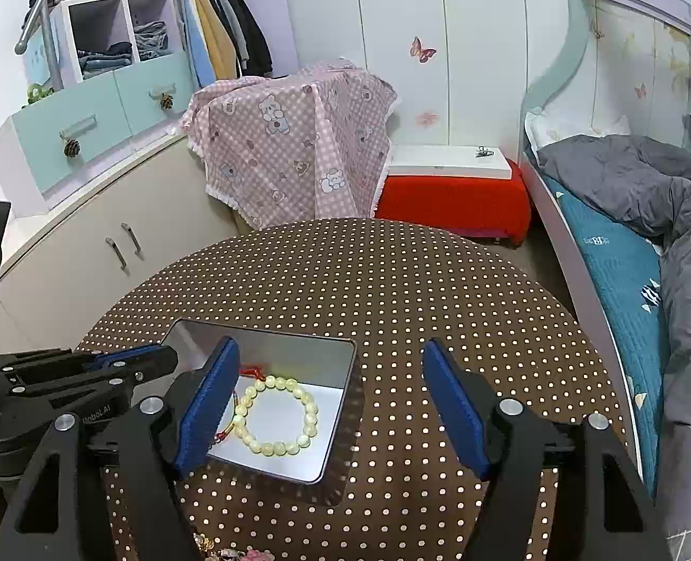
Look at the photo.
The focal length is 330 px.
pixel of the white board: (445, 162)
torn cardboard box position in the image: no torn cardboard box in view
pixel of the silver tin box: (339, 422)
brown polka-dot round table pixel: (384, 285)
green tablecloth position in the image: not in view
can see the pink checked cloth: true
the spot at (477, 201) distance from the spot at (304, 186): 29.4 inches
